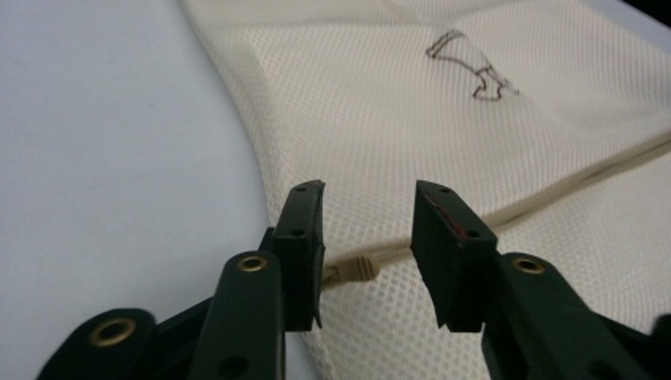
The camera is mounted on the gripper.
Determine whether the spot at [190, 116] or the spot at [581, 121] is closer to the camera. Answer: The spot at [190, 116]
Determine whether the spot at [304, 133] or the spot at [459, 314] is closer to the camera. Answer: The spot at [459, 314]
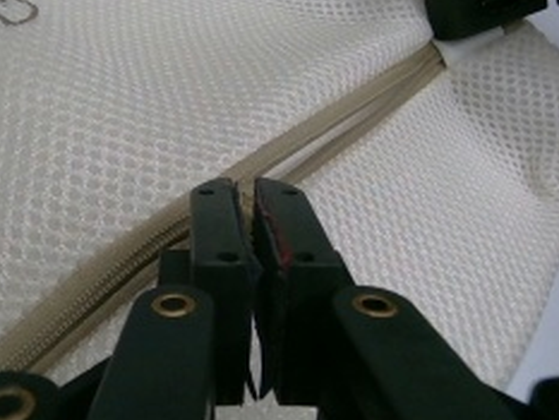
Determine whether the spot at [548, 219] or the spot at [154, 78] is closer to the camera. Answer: The spot at [154, 78]
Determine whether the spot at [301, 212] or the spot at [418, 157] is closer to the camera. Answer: The spot at [301, 212]
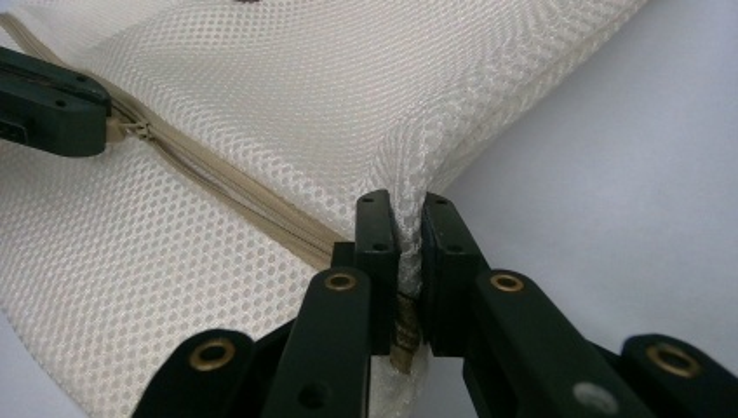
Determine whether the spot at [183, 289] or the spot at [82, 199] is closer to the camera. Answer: The spot at [183, 289]
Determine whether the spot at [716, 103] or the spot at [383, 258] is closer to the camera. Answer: The spot at [383, 258]
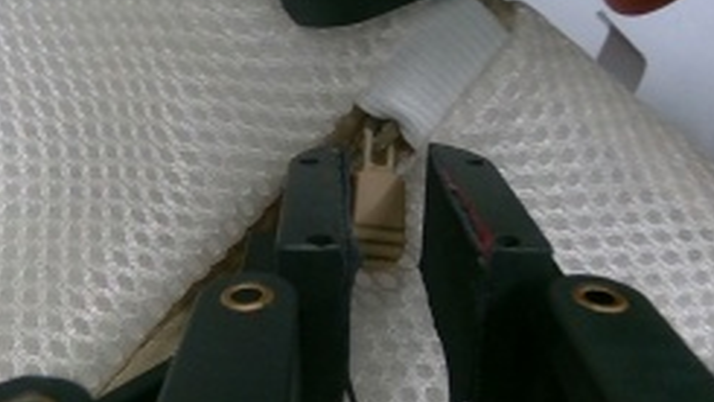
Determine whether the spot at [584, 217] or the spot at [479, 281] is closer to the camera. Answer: The spot at [479, 281]
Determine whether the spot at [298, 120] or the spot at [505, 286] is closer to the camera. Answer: The spot at [505, 286]
